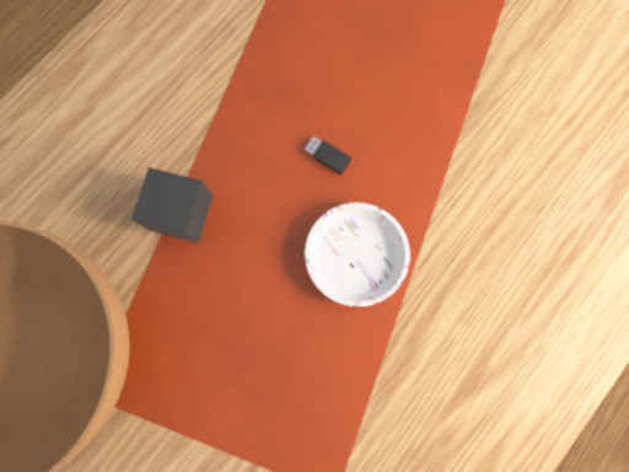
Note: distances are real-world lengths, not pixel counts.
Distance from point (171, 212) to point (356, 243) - 148 mm
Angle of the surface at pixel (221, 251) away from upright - 90 degrees
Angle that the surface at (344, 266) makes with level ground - 0 degrees
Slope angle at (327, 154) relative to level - 1 degree
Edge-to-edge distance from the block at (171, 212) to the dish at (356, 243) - 87 mm
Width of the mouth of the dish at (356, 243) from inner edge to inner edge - 76 mm
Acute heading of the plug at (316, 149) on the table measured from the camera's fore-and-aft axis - 58 degrees
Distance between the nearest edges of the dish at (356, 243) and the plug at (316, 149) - 30 mm
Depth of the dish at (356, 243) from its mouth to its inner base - 12 mm
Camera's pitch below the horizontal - 79 degrees
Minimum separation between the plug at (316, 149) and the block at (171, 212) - 86 mm
